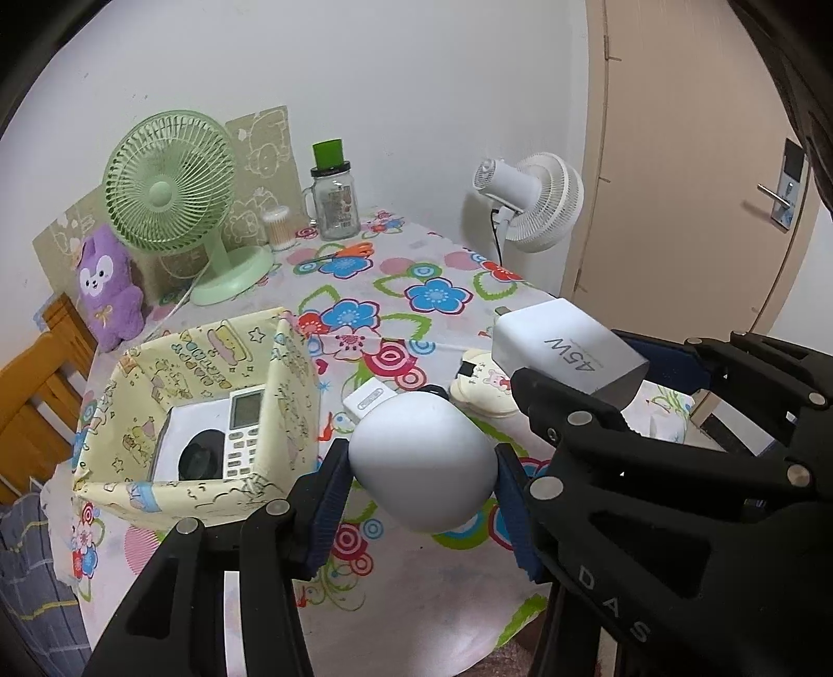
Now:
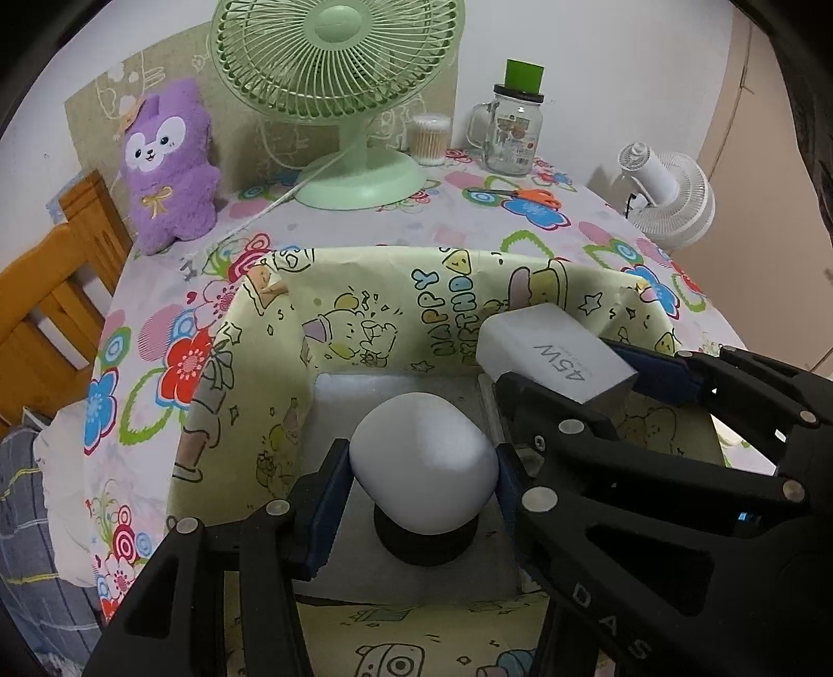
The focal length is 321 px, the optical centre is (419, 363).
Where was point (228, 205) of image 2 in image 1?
[153, 310]
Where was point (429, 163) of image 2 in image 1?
[281, 248]
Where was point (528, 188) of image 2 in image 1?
[352, 245]
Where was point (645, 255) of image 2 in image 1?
[449, 266]
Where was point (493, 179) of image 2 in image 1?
[325, 247]
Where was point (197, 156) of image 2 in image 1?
[124, 281]
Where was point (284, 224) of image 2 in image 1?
[179, 321]
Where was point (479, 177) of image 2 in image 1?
[313, 249]
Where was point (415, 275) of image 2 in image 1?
[174, 346]
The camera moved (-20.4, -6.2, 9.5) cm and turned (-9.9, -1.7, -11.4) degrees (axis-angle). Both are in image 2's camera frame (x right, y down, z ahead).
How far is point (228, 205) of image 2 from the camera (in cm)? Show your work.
In image 1: (153, 310)
Lens distortion: too large to triangulate
Depth by eye: about 34.0 cm
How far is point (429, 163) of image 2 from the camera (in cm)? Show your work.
In image 1: (281, 248)
Lens distortion: too large to triangulate
Depth by eye: about 40.6 cm
